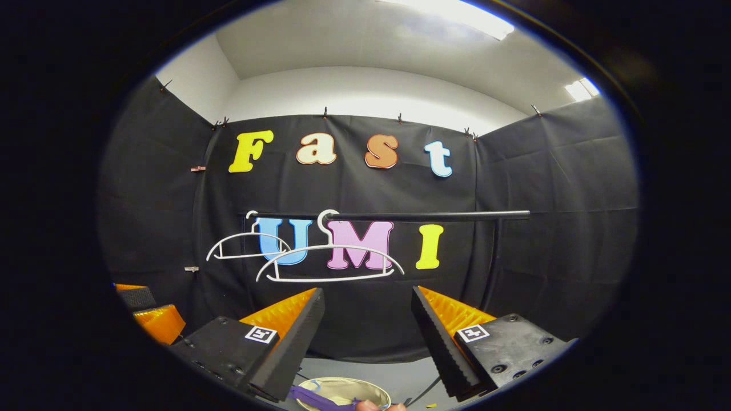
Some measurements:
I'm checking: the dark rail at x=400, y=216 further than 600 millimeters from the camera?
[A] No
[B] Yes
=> A
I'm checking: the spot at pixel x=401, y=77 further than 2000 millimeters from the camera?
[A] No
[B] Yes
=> A
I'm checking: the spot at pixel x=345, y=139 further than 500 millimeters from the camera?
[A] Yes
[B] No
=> A
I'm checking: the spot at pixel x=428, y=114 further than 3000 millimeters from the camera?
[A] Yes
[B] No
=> B
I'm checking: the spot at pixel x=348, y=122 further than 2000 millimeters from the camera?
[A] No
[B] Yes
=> A
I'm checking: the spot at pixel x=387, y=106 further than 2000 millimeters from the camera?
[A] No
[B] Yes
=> A
